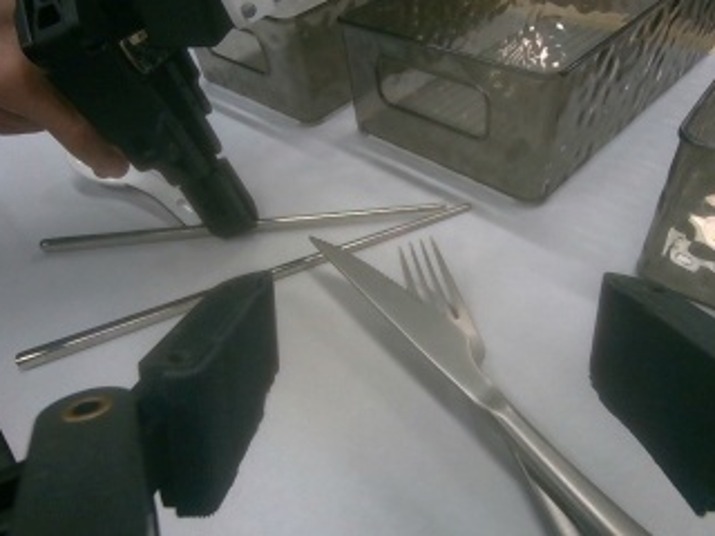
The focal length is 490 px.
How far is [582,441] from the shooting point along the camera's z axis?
0.573 ft

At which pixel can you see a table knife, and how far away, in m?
(421,324), 0.207 m

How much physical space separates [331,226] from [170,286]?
3.63 inches

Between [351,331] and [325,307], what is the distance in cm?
2.1

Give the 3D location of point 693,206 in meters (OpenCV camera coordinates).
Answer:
(0.130, -0.024, 0.178)

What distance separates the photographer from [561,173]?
264mm

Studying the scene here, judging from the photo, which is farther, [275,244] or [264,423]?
[275,244]

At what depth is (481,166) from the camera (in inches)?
10.85

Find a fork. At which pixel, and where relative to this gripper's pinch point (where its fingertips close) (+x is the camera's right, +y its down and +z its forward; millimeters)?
(436,275), offset (24, -3, 131)

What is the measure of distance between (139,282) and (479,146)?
0.658 ft

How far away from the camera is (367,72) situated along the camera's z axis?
11.93 inches

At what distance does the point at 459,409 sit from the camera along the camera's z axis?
192mm

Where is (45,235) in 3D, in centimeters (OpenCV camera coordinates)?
(-19.3, -2.0, 31.4)

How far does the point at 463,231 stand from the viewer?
26.1 centimetres

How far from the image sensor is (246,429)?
0.09 meters

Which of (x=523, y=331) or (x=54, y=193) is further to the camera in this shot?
(x=54, y=193)

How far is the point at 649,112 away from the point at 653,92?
1.3cm

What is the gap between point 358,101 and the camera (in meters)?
0.33

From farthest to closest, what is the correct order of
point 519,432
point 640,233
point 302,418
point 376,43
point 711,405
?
1. point 376,43
2. point 640,233
3. point 302,418
4. point 519,432
5. point 711,405
